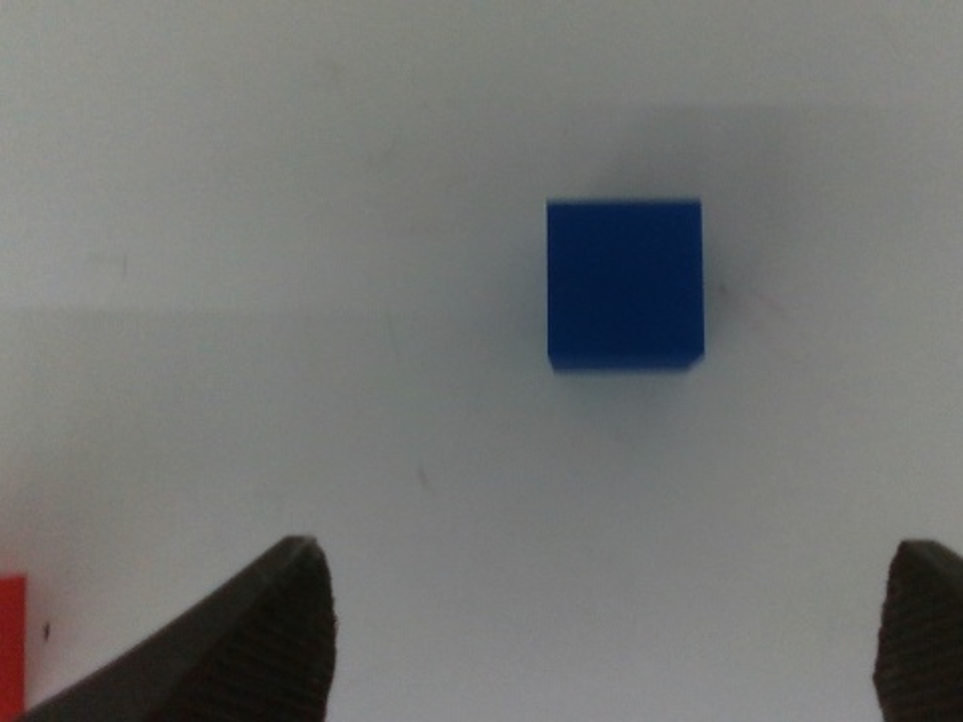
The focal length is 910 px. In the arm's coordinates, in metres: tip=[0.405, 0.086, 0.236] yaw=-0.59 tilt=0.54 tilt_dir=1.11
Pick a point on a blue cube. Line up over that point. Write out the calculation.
Blue cube: at (626, 283)
Where the gripper would land: (621, 550)
Gap right in the picture ≈ 0.003 m
Gap up in the picture ≈ 0.086 m
Picture right, in the arm's axes = (cos(yaw), sin(yaw)) = (cos(-0.59), sin(-0.59)) = (0.831, -0.556)
Picture up, in the arm's axes = (-sin(yaw), cos(yaw)) = (0.556, 0.831)
Move = gap right × picture right + gap up × picture up = 0.003 × (0.831, -0.556) + 0.086 × (0.556, 0.831) = (0.050, 0.070) m
Goal = tip + move = (0.405, 0.086) + (0.050, 0.070) = (0.455, 0.156) m
Distance to move = √(0.050² + 0.070²) = 0.086 m
Lined up to begin with (within 0.02 m)? 0.086 ≥ 0.02, so no
